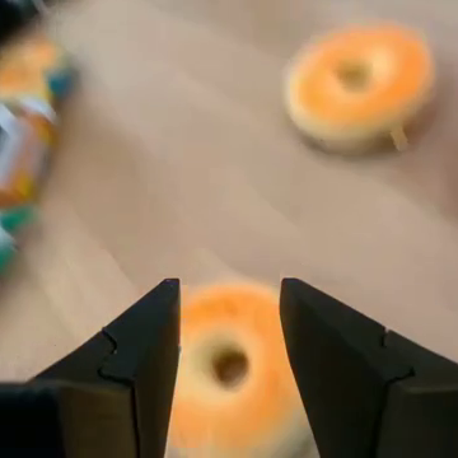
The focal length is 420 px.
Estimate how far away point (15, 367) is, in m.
0.247
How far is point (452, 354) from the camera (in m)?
0.171
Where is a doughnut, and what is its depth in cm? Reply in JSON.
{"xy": [360, 75], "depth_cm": 23.5}
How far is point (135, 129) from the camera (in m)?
0.320
